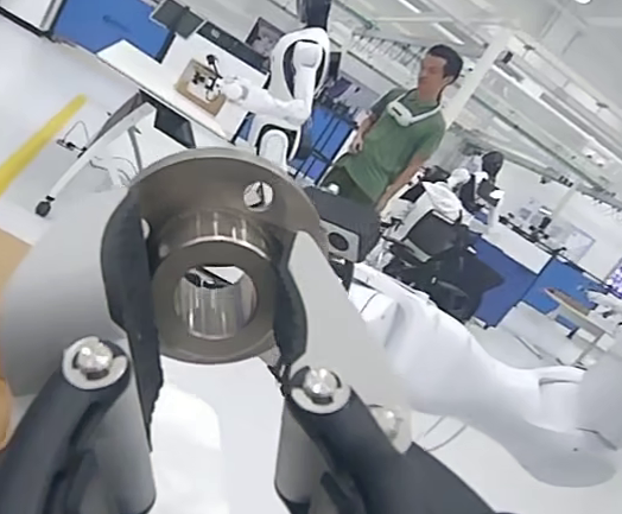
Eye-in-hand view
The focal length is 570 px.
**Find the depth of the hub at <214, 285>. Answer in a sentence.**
It's roughly 0.14 meters from the lens.

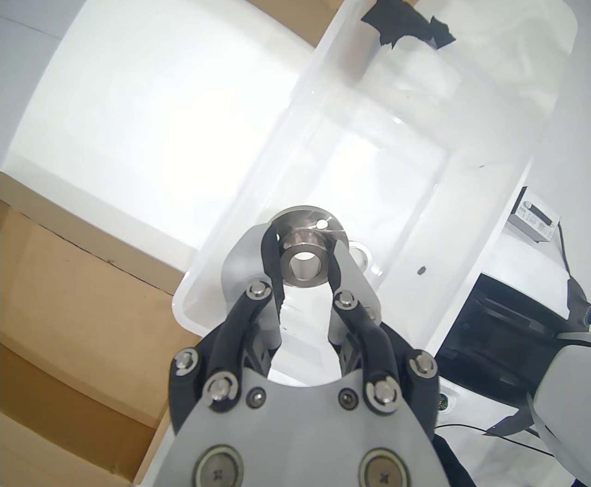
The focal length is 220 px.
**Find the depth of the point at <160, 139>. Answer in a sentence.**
It's roughly 0.25 meters from the lens.

